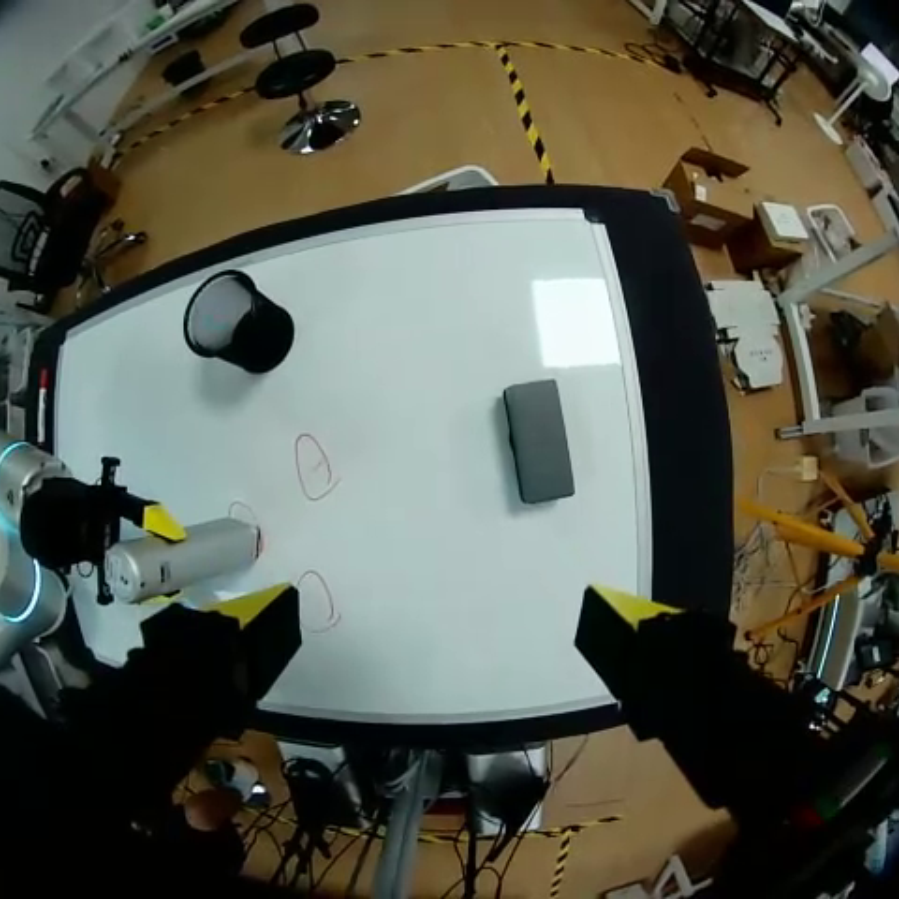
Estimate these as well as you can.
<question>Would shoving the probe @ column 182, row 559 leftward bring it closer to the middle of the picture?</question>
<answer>No.</answer>
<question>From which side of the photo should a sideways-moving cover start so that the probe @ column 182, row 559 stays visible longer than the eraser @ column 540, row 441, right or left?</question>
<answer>Right.</answer>
